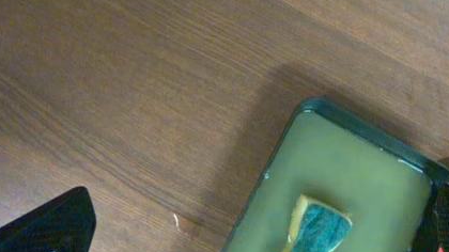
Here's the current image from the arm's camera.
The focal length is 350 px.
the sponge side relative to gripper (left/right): Right
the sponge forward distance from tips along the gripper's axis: 17 cm
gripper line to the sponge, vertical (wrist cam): 20 cm down
